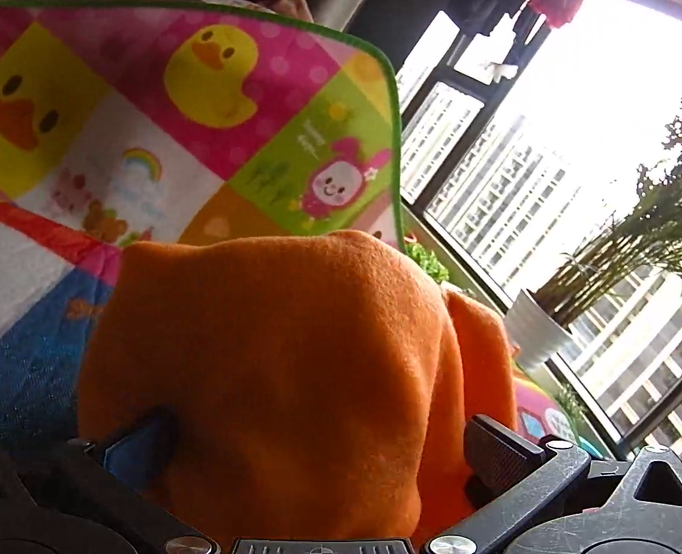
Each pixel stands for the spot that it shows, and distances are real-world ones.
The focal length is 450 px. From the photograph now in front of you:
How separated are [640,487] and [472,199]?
280.7cm

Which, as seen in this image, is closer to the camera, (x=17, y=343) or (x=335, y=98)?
(x=17, y=343)

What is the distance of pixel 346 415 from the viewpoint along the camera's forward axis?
0.116m

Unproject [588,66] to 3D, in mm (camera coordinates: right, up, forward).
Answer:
(1463, 1264, 2142)

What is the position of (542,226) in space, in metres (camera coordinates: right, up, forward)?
(1.125, 0.297, 2.323)

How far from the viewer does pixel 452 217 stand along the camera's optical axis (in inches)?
110.57

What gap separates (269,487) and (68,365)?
0.140 metres

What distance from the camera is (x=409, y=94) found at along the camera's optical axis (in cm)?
333.7

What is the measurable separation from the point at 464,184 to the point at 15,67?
2.672m

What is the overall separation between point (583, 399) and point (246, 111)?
1943 millimetres

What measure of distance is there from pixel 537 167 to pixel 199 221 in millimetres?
2352

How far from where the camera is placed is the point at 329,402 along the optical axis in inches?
4.60

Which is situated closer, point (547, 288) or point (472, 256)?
point (547, 288)

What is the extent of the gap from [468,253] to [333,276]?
8.692 ft

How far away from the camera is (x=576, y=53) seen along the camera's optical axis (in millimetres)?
2215

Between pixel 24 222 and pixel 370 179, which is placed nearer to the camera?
pixel 24 222

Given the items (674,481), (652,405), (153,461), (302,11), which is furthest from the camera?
(652,405)

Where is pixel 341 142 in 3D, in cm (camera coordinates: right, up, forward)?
(0.1, 16.7, 54.3)

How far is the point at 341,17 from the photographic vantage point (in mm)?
831

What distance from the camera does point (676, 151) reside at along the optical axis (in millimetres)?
1510

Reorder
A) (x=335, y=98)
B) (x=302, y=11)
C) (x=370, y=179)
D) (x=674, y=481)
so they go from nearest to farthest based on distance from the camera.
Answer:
1. (x=674, y=481)
2. (x=335, y=98)
3. (x=370, y=179)
4. (x=302, y=11)

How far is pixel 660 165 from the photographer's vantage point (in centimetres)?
156.1

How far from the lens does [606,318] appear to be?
6.152ft
